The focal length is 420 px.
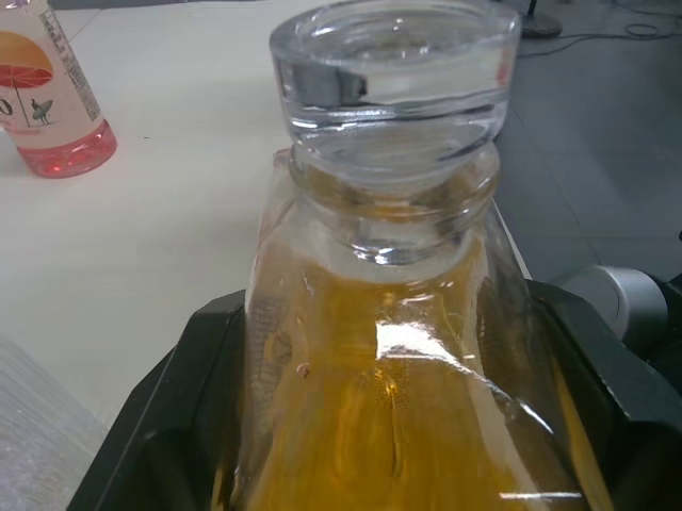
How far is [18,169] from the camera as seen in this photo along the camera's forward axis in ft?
1.09

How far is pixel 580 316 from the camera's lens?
0.233ft

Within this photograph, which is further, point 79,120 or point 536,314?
point 79,120

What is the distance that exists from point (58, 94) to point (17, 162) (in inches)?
4.25

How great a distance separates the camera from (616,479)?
62 mm

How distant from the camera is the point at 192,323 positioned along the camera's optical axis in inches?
2.84

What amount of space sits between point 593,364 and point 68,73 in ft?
1.08

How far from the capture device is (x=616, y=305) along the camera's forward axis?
35.2cm

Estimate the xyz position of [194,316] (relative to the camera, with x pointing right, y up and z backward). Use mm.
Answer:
(-26, -11, -74)

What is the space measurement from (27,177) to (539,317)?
15.23 inches

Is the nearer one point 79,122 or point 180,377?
point 180,377

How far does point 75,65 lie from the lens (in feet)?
0.92

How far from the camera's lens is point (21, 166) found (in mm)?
335

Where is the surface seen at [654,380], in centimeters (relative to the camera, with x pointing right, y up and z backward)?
(4.6, -1.8, -6.0)

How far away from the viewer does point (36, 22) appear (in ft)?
0.81

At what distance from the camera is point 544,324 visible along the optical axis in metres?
0.07

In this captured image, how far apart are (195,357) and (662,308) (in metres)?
0.39

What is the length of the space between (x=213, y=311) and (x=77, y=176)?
32.1 centimetres

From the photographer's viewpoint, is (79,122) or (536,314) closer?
(536,314)

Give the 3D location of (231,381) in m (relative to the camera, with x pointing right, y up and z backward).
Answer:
(-0.017, -0.020, -0.067)
